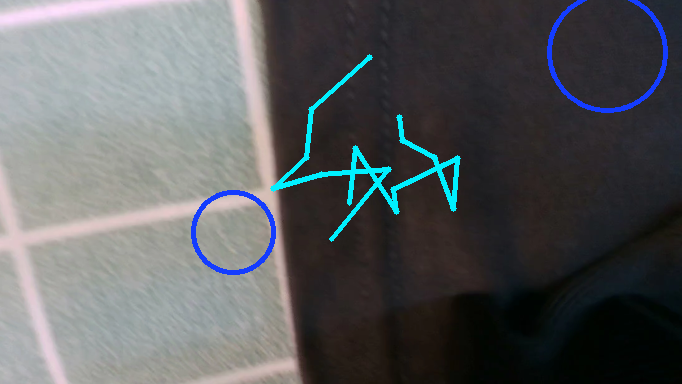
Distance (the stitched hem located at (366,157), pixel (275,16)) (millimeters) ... 29
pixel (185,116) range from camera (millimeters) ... 100
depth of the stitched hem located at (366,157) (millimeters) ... 103
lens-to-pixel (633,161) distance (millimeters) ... 110
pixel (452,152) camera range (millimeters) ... 106
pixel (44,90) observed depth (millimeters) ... 97
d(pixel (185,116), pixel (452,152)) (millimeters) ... 49
